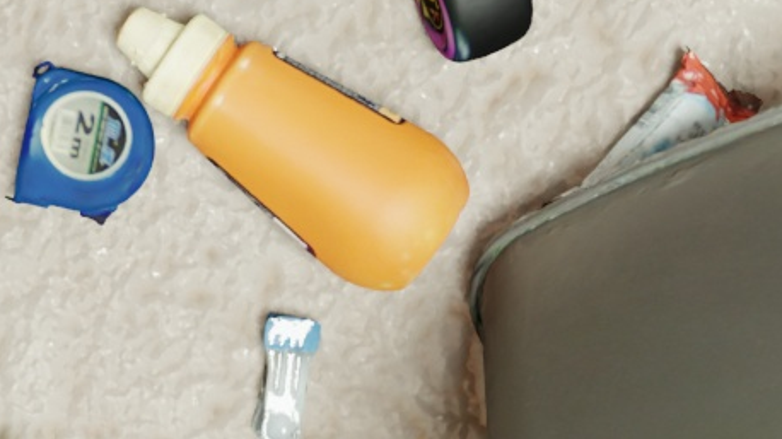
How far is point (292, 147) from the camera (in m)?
0.580
